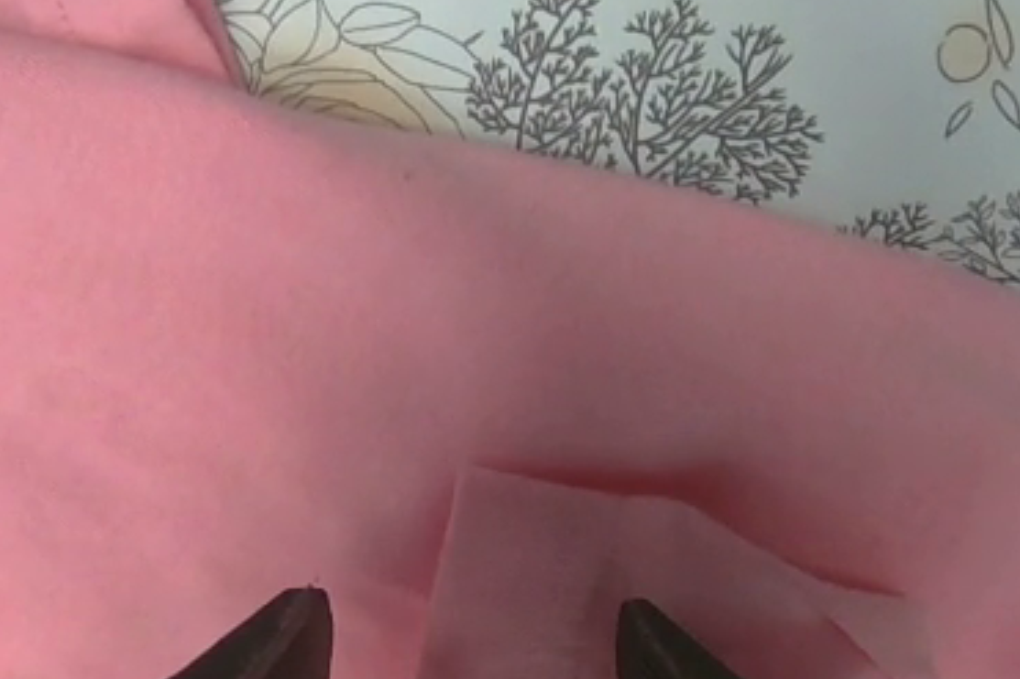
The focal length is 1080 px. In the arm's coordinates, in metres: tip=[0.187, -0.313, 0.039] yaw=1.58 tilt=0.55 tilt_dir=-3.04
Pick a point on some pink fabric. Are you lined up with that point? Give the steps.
Pink fabric: at (37, 350)
Where the gripper would land: (467, 606)
Offset right in the image ≈ -0.062 m
Offset up in the image ≈ 0.034 m
Image right, in the arm's axes = (cos(yaw), sin(yaw)) = (cos(1.58), sin(1.58)) = (-0.009, 1.000)
Image up, in the arm's axes = (-sin(yaw), cos(yaw)) = (-1.000, -0.009)
Move = offset right × image right + offset up × image up = -0.062 × (-0.009, 1.000) + 0.034 × (-1.000, -0.009) = (-0.033, -0.062) m
Target = tip + move = (0.187, -0.313) + (-0.033, -0.062) = (0.154, -0.375) m
Length of the move = √((-0.033)² + (-0.062)²) = 0.070 m
Lined up (within 0.02 m)? 0.070 ≥ 0.02, so no
